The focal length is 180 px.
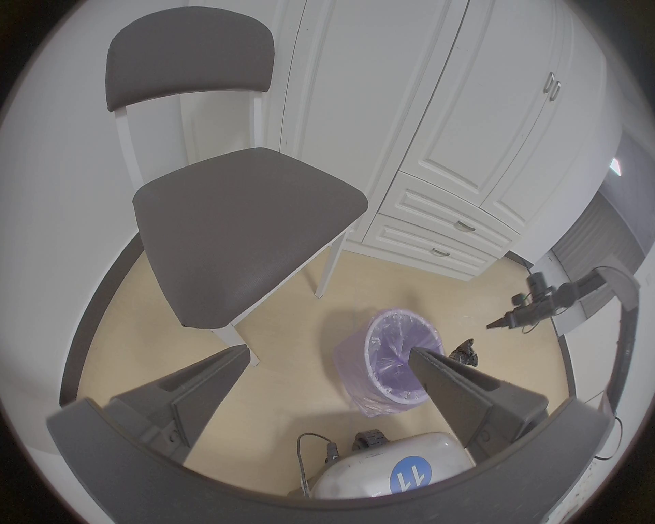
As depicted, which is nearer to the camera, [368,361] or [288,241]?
[288,241]

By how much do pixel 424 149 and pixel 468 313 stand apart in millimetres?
870

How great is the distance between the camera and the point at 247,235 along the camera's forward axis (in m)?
0.216

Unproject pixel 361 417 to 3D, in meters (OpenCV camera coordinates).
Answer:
(0.110, 0.486, 0.439)

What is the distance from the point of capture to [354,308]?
26.96 inches

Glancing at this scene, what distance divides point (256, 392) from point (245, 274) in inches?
18.20

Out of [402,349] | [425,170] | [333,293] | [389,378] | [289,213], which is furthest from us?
[333,293]

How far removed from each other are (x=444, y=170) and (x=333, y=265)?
504 millimetres

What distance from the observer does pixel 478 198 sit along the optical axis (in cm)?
54.2

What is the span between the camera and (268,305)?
2.013 ft

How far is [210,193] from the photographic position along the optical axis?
256 mm

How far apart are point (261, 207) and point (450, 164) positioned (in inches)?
24.40

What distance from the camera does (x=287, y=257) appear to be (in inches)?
8.45

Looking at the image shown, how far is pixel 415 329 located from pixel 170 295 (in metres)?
0.518

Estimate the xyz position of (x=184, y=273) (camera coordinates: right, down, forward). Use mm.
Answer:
(-156, 12, 162)

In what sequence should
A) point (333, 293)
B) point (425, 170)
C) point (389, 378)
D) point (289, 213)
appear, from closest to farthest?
point (289, 213)
point (389, 378)
point (425, 170)
point (333, 293)

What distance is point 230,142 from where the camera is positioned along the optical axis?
48.4 cm

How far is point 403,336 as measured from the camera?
1.438ft

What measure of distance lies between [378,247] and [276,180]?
62.1cm

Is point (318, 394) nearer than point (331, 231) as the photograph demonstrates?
No

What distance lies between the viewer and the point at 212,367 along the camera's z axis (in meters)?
0.062

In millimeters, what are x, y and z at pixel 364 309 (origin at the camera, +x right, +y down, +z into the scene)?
(152, 192, 692)

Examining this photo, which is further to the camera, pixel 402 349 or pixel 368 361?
pixel 402 349
